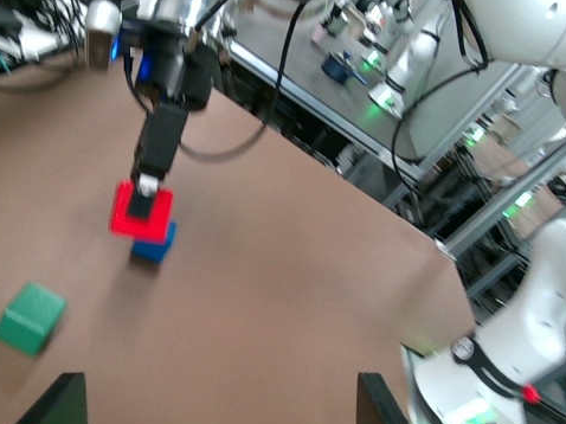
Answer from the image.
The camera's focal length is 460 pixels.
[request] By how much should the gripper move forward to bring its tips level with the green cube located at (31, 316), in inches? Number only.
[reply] 13.0
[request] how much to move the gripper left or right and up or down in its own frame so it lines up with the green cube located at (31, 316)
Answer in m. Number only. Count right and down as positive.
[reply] (-0.234, 0.086)
